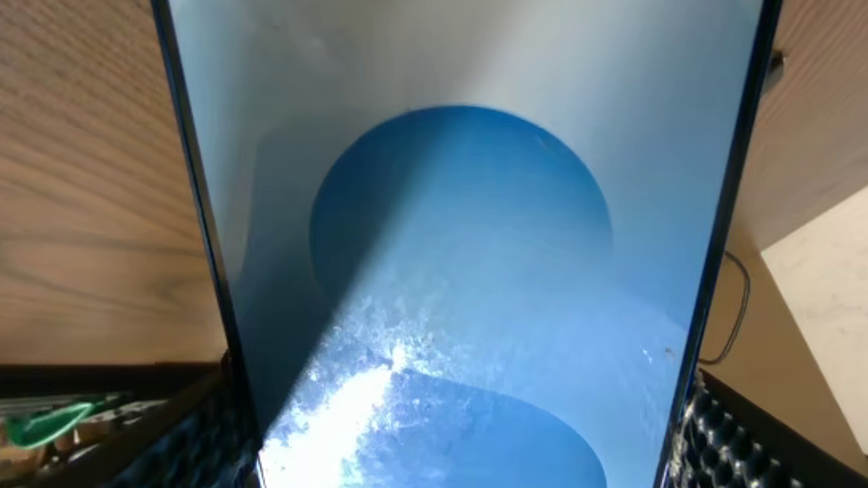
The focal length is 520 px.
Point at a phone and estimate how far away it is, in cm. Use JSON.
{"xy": [466, 90], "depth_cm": 6.5}
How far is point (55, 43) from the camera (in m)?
0.12
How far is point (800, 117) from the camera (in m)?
0.30
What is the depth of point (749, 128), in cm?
6.7
